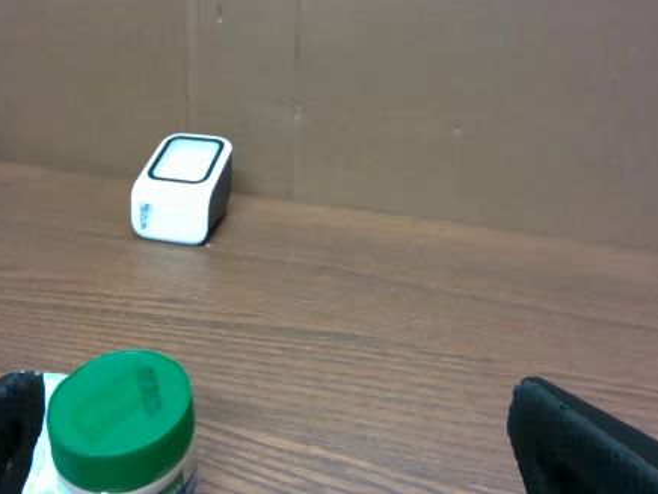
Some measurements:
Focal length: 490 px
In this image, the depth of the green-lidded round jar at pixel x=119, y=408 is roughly 0.223 m.
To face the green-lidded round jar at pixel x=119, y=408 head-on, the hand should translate 0.073 m to the left and 0.100 m down.
